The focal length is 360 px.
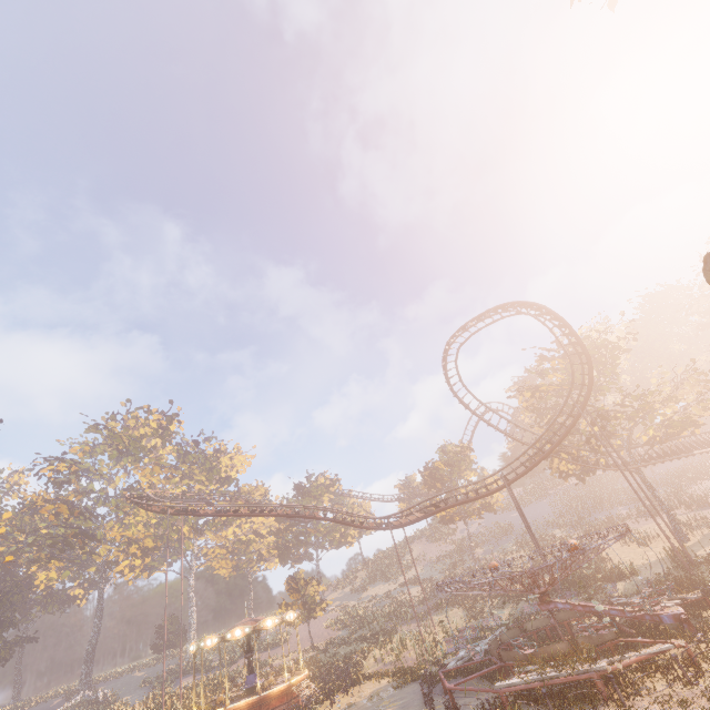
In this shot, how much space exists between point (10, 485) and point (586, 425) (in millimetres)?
97092

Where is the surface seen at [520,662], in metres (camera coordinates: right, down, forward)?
(6.41, 11.90, 13.73)

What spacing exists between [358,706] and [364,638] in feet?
56.6

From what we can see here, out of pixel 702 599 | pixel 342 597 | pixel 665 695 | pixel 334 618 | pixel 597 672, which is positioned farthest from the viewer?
pixel 342 597

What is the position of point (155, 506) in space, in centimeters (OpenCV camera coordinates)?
(-2118, 1610, 3775)

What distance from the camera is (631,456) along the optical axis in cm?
3381

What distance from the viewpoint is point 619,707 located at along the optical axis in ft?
33.0

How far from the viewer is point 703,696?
30.9ft

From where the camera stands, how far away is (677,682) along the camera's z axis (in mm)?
10227

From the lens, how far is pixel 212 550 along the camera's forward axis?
194 ft

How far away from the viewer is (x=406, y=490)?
74.1 m

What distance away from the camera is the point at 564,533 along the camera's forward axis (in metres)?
46.2

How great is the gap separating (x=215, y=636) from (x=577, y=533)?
40434mm

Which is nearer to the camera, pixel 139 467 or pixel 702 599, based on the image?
pixel 702 599

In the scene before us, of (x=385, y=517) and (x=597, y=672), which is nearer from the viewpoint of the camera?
(x=597, y=672)

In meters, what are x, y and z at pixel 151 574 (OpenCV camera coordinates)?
(-34.28, 36.90, 59.78)

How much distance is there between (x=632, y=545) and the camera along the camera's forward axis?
3375 cm

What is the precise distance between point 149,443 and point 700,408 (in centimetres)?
7420

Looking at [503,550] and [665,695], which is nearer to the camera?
[665,695]

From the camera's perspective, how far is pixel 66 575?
165ft

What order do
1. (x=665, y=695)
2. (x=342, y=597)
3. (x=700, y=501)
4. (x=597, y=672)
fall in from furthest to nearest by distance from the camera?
(x=342, y=597)
(x=700, y=501)
(x=597, y=672)
(x=665, y=695)

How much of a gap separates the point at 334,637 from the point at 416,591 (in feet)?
39.2

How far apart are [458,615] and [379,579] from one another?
29.8m
